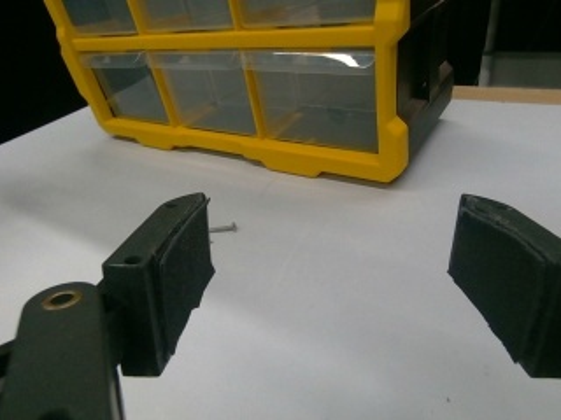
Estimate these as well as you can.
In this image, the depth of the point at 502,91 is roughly 16.6 inches.
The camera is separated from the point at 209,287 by 9.7 inches.
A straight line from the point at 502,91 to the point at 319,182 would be 10.5 inches long.
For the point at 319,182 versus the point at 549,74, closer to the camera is the point at 319,182.
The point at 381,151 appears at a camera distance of 10.9 inches.
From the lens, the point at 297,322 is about 8.3 inches away.
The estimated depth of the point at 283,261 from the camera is 10.0 inches.
